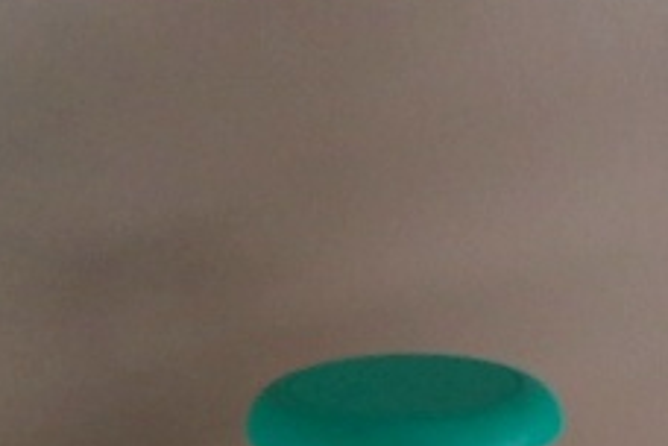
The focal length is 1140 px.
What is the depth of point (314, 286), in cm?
36.1
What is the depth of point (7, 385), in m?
0.372
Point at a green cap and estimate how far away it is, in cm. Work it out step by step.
Pixel: (388, 432)
Edges: (250, 435), (558, 435)
Size in pixels = 558 − 250 = 308 px
True size ≈ 3.7 cm
Distance = focal length × true size ÷ size in pixels = 1140 × 3.7 ÷ 308 = 13.7 cm
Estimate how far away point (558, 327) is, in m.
0.370
